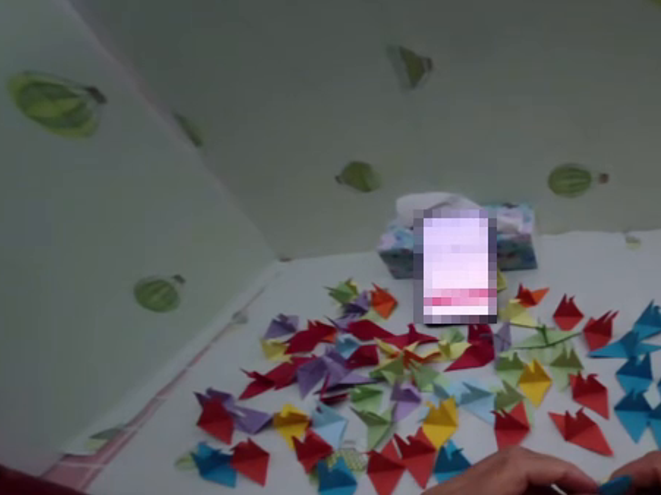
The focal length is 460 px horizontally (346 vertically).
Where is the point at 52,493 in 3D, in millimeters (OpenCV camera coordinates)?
(-186, 218, 336)

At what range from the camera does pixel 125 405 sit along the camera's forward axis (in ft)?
1.667

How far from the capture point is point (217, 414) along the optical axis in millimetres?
422

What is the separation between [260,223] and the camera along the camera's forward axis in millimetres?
722

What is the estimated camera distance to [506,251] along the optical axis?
1.590 feet

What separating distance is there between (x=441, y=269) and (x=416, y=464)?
0.930 ft

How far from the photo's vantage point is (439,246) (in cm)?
51.7

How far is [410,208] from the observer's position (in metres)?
0.555

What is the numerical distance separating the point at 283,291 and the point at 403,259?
180 mm

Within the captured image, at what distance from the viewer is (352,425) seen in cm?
35.9

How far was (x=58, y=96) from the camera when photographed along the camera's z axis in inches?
22.09

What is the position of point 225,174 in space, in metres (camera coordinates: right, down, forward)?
(-0.118, -0.110, 0.720)

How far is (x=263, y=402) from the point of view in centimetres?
42.9

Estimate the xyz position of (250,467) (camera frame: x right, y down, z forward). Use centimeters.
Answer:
(-7.0, 22.3, 35.5)

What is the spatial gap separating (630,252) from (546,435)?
316 millimetres

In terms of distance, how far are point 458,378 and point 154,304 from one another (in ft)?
1.152
